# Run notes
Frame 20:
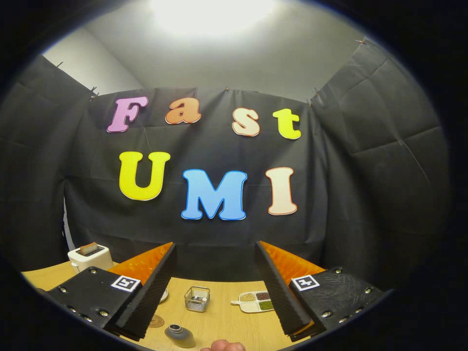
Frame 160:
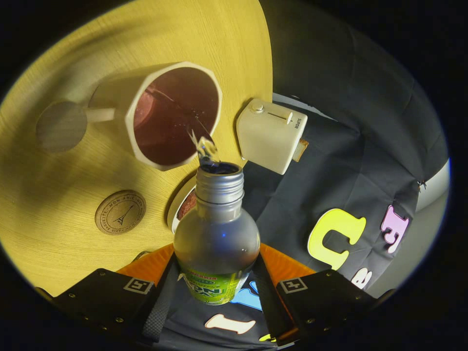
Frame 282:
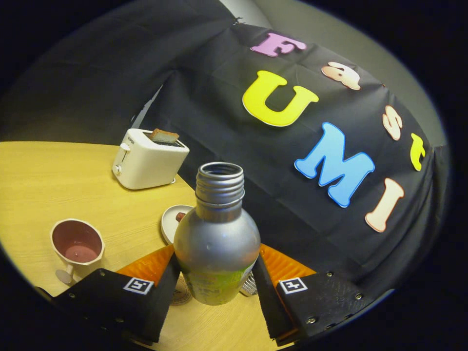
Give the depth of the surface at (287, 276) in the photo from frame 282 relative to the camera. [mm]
82 millimetres

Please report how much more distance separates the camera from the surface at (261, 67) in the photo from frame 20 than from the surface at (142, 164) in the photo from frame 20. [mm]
966 millimetres

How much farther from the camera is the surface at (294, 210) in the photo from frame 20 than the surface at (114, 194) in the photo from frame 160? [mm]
656 millimetres

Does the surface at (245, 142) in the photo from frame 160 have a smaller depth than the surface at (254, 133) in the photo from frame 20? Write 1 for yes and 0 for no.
1

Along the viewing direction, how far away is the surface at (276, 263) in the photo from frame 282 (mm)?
100 millimetres

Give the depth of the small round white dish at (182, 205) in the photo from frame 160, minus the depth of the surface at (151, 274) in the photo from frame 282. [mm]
248 millimetres

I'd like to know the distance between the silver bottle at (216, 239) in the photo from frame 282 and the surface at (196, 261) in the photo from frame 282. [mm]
24 millimetres

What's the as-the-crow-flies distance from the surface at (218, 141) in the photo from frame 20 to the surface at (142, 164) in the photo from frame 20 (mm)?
471 millimetres

